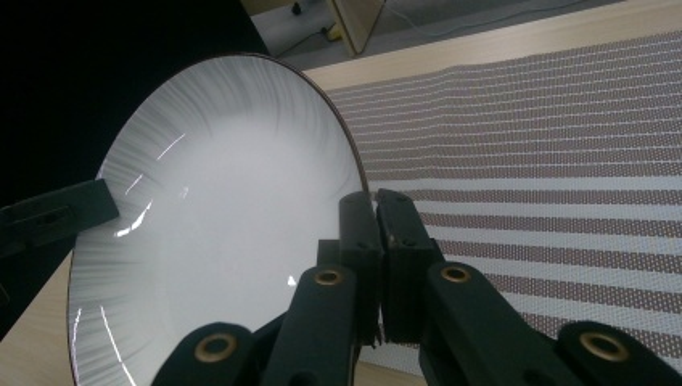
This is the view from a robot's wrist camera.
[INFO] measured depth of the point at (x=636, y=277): 20.0 centimetres
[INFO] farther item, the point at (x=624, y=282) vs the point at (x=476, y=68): the point at (x=476, y=68)
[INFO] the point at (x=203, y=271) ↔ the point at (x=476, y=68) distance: 32.9 centimetres
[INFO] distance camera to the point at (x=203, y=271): 18.7 centimetres
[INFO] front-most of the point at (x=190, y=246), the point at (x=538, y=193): the point at (x=190, y=246)
